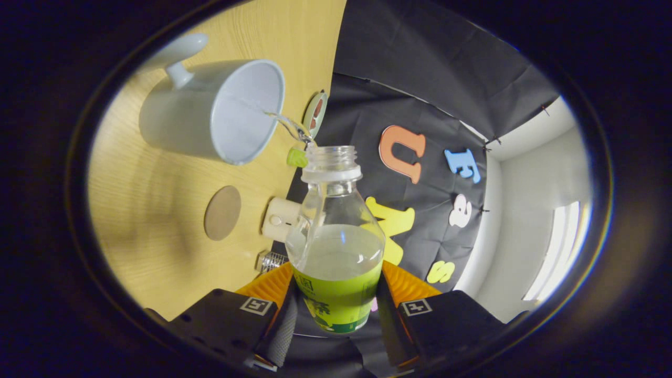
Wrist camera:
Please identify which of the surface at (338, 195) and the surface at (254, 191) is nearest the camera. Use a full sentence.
For the surface at (338, 195) versus the surface at (254, 191), closer to the camera is the surface at (338, 195).
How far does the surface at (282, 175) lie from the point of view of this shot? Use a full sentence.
From the lens, the surface at (282, 175) is about 21.4 inches away.
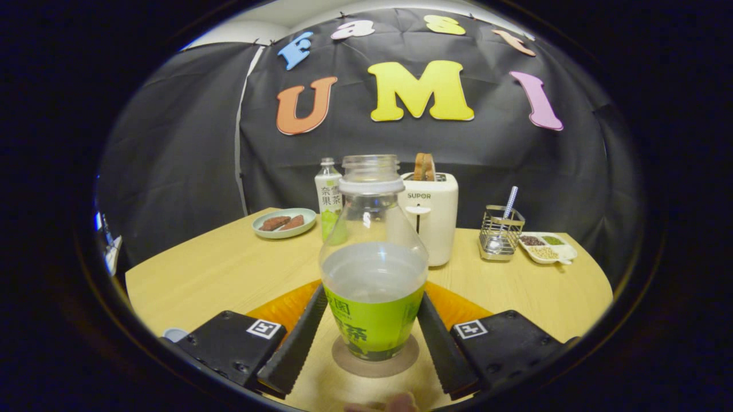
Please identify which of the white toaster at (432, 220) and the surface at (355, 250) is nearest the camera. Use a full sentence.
For the white toaster at (432, 220) versus the surface at (355, 250), closer to the camera is the surface at (355, 250).
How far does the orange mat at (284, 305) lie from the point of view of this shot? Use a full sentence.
From the lens, the orange mat at (284, 305) is about 3.8 inches away.
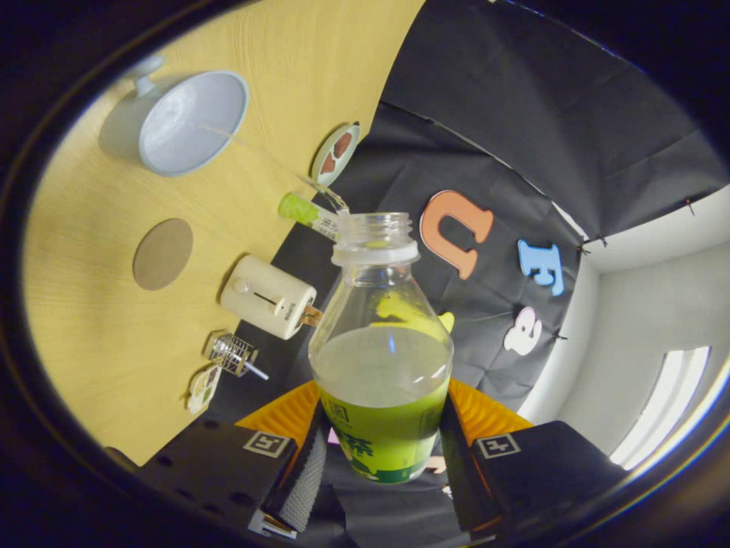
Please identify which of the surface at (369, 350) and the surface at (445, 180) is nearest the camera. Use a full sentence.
For the surface at (369, 350) versus the surface at (445, 180), closer to the camera is the surface at (369, 350).
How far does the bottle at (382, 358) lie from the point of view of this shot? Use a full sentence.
From the lens, the bottle at (382, 358) is about 3.6 inches away.
